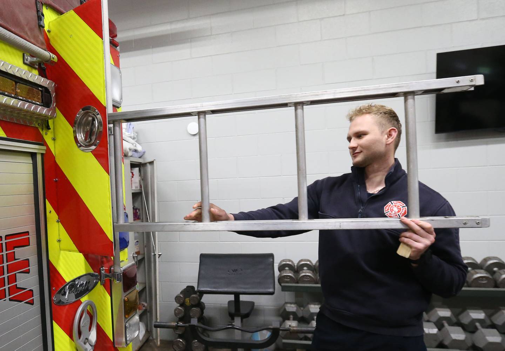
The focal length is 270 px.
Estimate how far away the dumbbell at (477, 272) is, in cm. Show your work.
Opposite edges: (465, 282), (494, 282)
True span ~ 20.8 cm
Apparent span = 494 - 465 = 29 px
Depth = focal length * true span / apparent span = 270 * 20.8 / 29 = 193.7 cm
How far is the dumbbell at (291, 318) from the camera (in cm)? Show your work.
Opposite edges: (291, 302), (289, 339)
True span ~ 30.6 cm
Apparent span = sqrt((291 - 289)**2 + (339 - 302)**2) = 37 px
Depth = focal length * true span / apparent span = 270 * 30.6 / 37 = 223.3 cm
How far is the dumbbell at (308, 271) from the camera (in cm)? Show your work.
Opposite edges: (306, 259), (306, 283)
True span ~ 20.1 cm
Apparent span = 283 - 259 = 24 px
Depth = focal length * true span / apparent span = 270 * 20.1 / 24 = 226.1 cm
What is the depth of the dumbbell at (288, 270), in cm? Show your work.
Opposite edges: (287, 259), (287, 283)
True span ~ 19.9 cm
Apparent span = 283 - 259 = 24 px
Depth = focal length * true span / apparent span = 270 * 19.9 / 24 = 223.9 cm
